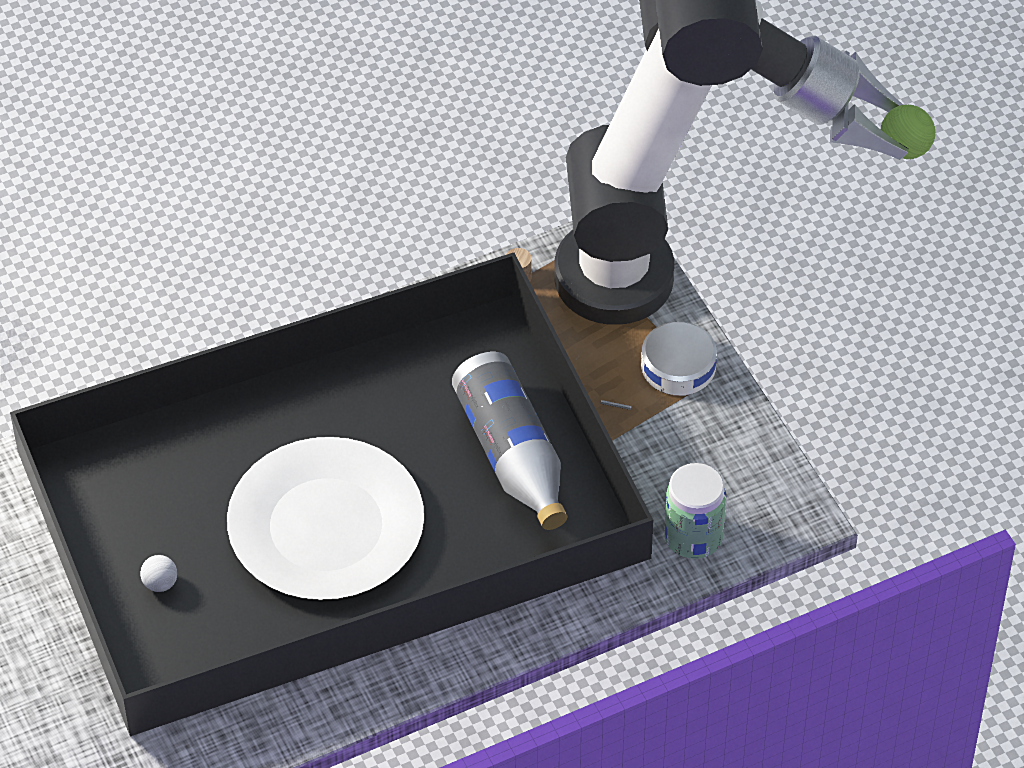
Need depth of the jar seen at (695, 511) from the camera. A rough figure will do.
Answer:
3.8 meters
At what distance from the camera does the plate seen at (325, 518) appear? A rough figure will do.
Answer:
3.9 meters
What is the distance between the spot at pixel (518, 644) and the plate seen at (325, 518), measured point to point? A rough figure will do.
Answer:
0.3 meters
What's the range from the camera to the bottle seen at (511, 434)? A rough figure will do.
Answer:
3.9 meters
